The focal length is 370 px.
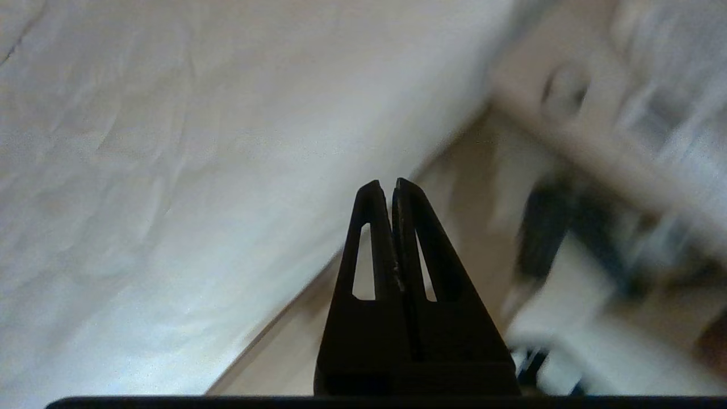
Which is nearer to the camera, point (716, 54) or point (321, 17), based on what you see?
point (716, 54)

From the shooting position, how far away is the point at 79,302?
66.7 cm

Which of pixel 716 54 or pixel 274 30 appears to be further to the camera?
pixel 274 30

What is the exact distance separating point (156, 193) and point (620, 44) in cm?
80.6

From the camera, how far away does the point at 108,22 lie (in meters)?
0.87

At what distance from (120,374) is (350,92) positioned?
622 mm

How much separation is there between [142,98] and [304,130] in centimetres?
41.4

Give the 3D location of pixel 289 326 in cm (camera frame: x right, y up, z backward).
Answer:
(-22.7, -38.0, -113.2)

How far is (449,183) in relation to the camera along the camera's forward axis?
1.03m

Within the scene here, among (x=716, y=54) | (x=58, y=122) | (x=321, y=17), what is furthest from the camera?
(x=58, y=122)

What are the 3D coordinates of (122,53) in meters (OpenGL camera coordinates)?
(-0.545, 0.346, -0.820)

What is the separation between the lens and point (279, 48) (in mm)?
648

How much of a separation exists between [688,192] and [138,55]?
1.03 meters

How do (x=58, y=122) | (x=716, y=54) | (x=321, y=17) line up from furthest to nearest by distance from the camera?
(x=58, y=122) → (x=321, y=17) → (x=716, y=54)

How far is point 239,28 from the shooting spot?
2.296 feet

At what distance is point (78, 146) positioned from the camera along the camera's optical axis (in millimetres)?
795

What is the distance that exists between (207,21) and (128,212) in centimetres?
41.2

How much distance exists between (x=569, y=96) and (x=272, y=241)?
0.52m

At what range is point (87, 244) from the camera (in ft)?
2.30

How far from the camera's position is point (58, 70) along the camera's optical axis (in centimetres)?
89.4

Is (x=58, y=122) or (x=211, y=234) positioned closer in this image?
(x=211, y=234)

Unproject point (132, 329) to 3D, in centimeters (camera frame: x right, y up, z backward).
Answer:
(-39.5, -21.3, -61.9)

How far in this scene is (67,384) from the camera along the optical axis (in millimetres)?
634
